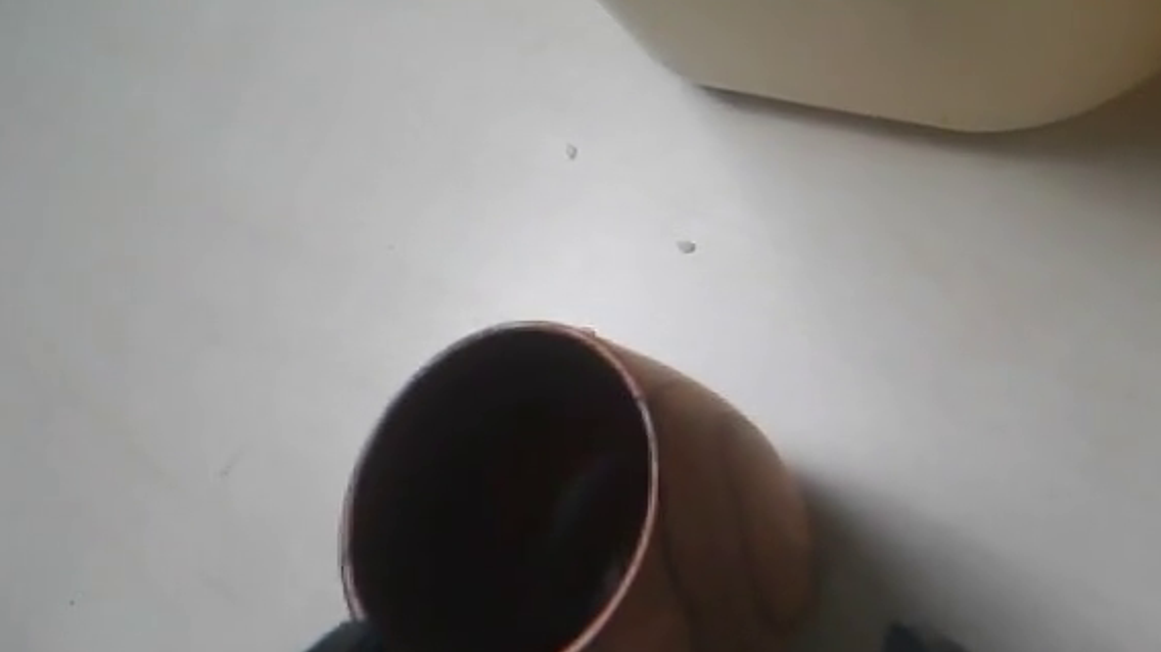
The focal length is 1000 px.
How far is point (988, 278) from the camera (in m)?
0.225
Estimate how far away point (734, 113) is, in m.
0.276
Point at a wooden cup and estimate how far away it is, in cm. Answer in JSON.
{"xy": [577, 538], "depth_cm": 23.5}
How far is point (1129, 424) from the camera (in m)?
0.201
